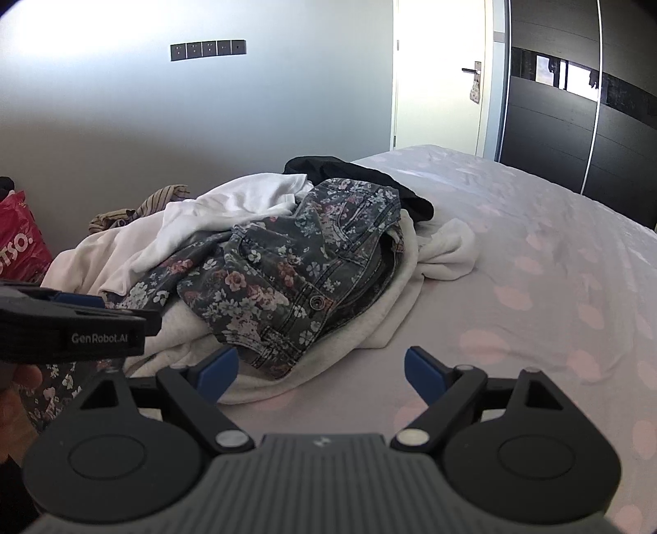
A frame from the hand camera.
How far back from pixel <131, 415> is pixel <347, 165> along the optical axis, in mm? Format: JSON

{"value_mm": 588}

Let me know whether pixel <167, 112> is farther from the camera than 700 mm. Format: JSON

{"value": true}

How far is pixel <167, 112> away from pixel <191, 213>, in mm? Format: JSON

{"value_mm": 1157}

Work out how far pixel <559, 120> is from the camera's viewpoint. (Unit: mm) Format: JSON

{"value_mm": 1492}

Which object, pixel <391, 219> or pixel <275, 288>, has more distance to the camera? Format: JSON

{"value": "pixel <391, 219>"}

